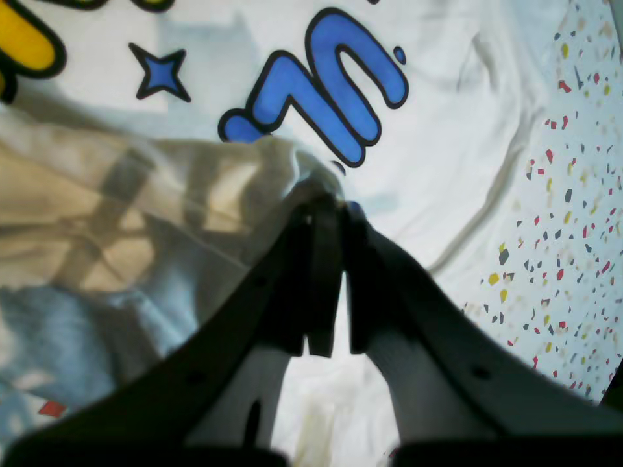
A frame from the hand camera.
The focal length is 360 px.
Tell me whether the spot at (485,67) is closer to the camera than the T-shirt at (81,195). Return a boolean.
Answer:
false
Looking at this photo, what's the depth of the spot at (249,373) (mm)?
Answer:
65mm
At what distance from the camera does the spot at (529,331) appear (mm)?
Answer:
340mm
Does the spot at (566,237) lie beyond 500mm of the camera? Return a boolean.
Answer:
false
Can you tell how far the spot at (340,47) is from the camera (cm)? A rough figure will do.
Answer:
19cm
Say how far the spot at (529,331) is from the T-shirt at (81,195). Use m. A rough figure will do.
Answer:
0.38m
